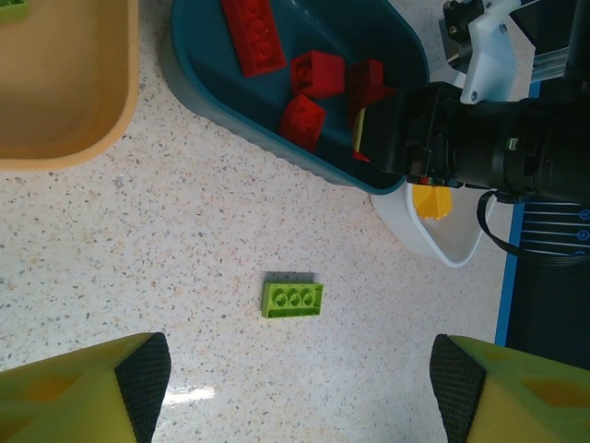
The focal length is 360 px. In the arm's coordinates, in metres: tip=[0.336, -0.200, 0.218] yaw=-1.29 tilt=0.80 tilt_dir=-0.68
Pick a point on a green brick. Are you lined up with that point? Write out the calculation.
Green brick: pixel (292, 299)
Spot straight below the gripper: (115, 258)
Error right in the picture: about 0.151 m
Error up in the picture: about -0.053 m
Picture right, in the arm's axes = (cos(yaw), sin(yaw)) = (cos(-1.29), sin(-1.29)) = (0.277, -0.961)
Picture up, in the arm's axes = (-sin(yaw), cos(yaw)) = (0.961, 0.277)
Move = error right * picture right + error up * picture up = 0.151 * (0.277, -0.961) + (-0.053) * (0.961, 0.277) = (-0.009, -0.160) m
Target = tip + move = (0.336, -0.200) + (-0.009, -0.160) = (0.327, -0.360) m
Length of the move = sqrt((-0.009)^2 + (-0.160)^2) = 0.160 m
Lined up (within 0.02 m)? 0.160 >= 0.02, so no
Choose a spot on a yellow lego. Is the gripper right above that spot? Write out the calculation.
Yellow lego: pixel (433, 201)
Spot straight below the gripper: (115, 258)
Error right in the picture: about 0.349 m
Error up in the picture: about 0.041 m
Picture right, in the arm's axes = (cos(yaw), sin(yaw)) = (cos(-1.29), sin(-1.29)) = (0.277, -0.961)
Picture up, in the arm's axes = (-sin(yaw), cos(yaw)) = (0.961, 0.277)
Move = error right * picture right + error up * picture up = 0.349 * (0.277, -0.961) + 0.041 * (0.961, 0.277) = (0.136, -0.324) m
Target = tip + move = (0.336, -0.200) + (0.136, -0.324) = (0.472, -0.524) m
Length of the move = sqrt(0.136^2 + (-0.324)^2) = 0.351 m
Lined up (within 0.02 m)? 0.351 >= 0.02, so no
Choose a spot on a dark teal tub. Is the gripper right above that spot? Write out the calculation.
Dark teal tub: pixel (392, 41)
Spot straight below the gripper: (115, 258)
Error right in the picture: about 0.240 m
Error up in the picture: about 0.196 m
Picture right, in the arm's axes = (cos(yaw), sin(yaw)) = (cos(-1.29), sin(-1.29)) = (0.277, -0.961)
Picture up, in the arm's axes = (-sin(yaw), cos(yaw)) = (0.961, 0.277)
Move = error right * picture right + error up * picture up = 0.240 * (0.277, -0.961) + 0.196 * (0.961, 0.277) = (0.255, -0.176) m
Target = tip + move = (0.336, -0.200) + (0.255, -0.176) = (0.591, -0.376) m
Length of the move = sqrt(0.255^2 + (-0.176)^2) = 0.310 m
Lined up (within 0.02 m)? 0.310 >= 0.02, so no
